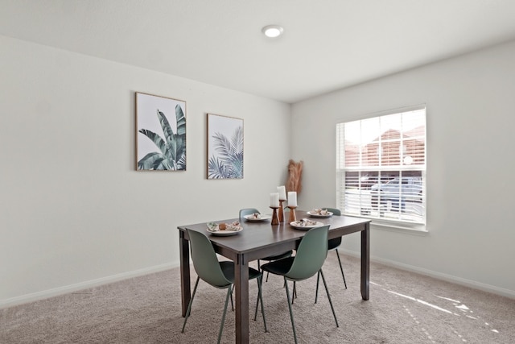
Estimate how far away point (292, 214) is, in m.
2.598
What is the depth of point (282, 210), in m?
2.635
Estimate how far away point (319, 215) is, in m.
2.871
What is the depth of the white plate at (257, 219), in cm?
268.2
